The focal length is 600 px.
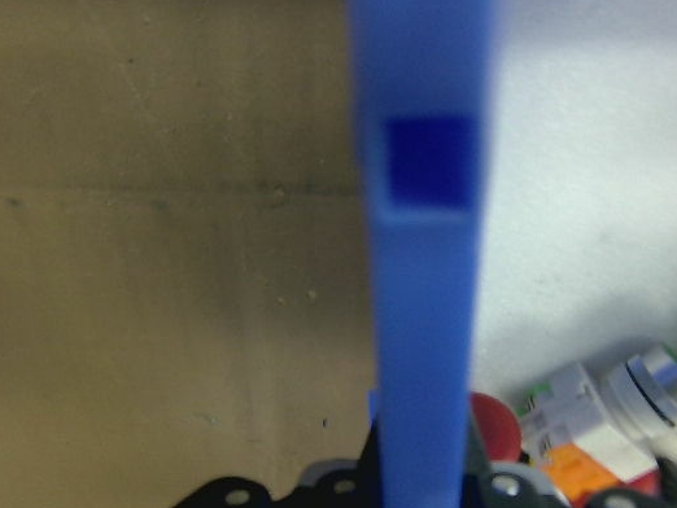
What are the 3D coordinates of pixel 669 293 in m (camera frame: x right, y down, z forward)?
(0.141, 0.017, 0.250)

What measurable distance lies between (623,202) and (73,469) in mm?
316

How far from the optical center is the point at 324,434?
0.319 metres

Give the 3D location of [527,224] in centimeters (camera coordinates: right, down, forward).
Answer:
(7.5, -1.2, 23.5)

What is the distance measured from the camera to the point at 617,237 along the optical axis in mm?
237

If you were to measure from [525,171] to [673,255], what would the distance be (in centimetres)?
7.6

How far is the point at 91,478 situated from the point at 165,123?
0.226 m

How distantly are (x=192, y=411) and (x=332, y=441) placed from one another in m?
0.075

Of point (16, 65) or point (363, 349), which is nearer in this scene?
point (16, 65)

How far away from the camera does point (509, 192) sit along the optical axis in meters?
0.227

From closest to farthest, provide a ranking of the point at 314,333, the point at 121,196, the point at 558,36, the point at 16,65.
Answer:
the point at 558,36 → the point at 16,65 → the point at 121,196 → the point at 314,333

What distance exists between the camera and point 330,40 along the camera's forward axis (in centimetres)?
20.9

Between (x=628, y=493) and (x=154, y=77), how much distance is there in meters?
0.196

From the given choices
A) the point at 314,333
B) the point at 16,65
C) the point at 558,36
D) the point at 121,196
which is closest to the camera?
the point at 558,36

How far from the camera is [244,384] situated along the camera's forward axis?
11.87 inches

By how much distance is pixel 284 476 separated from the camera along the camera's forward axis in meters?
0.335

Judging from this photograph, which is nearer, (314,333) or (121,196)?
(121,196)

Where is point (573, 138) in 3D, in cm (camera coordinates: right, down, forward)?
(8.6, -4.2, 21.5)

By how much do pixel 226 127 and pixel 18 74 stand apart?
0.076 m

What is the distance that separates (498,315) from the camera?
0.849 feet

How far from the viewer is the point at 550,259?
24.3cm

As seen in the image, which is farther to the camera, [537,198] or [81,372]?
[81,372]

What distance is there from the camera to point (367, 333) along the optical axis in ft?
0.915
